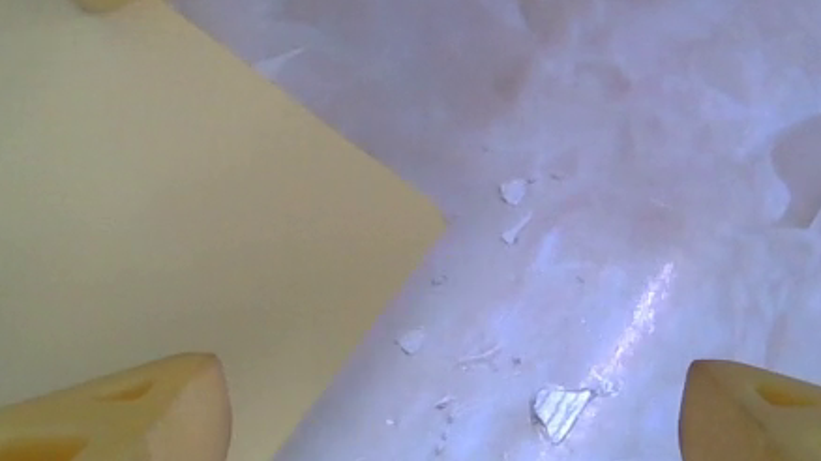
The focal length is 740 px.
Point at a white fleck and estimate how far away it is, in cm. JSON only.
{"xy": [559, 405], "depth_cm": 18.8}
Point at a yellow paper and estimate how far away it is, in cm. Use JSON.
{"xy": [96, 199], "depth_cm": 17.4}
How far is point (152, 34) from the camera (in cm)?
18.6
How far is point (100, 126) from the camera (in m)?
0.18
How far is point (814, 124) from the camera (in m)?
0.23
